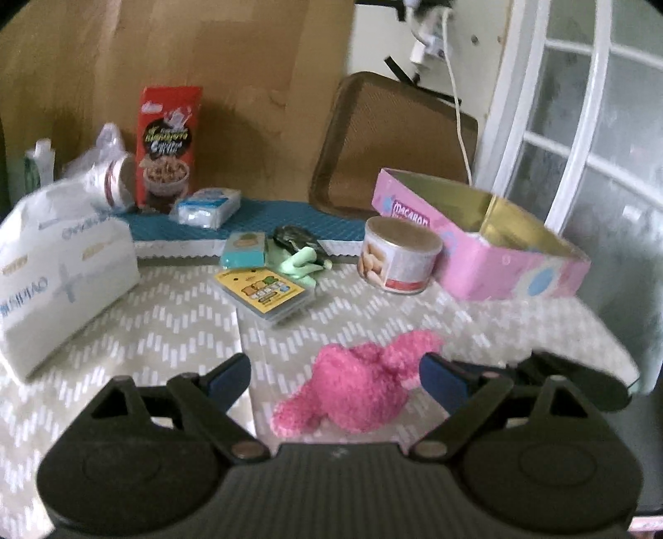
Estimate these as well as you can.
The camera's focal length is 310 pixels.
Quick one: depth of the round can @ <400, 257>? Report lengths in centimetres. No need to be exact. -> 30 centimetres.
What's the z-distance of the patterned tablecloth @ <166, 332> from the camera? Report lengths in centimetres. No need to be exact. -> 21 centimetres.
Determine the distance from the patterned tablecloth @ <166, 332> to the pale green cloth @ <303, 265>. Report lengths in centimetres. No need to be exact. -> 15 centimetres.
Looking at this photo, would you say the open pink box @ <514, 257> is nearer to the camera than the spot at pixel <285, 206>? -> Yes.
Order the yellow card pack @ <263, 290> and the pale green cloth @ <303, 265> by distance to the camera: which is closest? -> The yellow card pack.
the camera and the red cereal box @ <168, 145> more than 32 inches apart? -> No.
